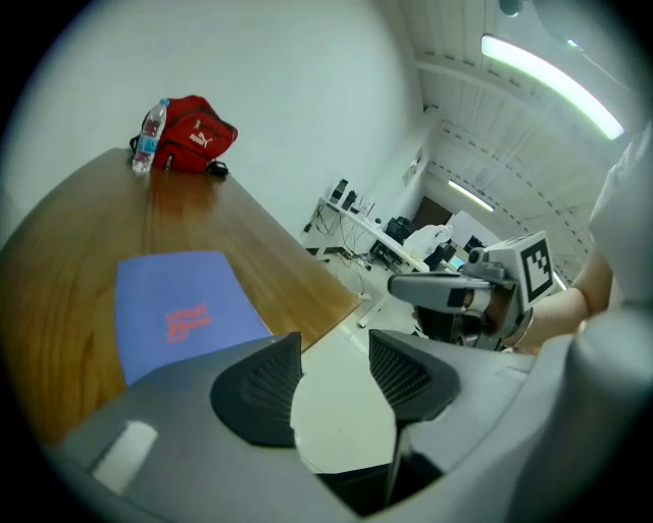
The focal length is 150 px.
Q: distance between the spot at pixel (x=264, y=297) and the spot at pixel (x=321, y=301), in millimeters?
Looks like 97 mm.
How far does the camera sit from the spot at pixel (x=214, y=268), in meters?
That's 0.183 m.
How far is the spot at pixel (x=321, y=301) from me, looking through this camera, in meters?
Close to 0.256 m.
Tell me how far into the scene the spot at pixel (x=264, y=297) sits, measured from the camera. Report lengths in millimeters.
I'd estimate 200 mm.
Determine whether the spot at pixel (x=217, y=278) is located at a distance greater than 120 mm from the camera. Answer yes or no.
Yes
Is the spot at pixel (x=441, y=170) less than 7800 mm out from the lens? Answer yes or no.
Yes
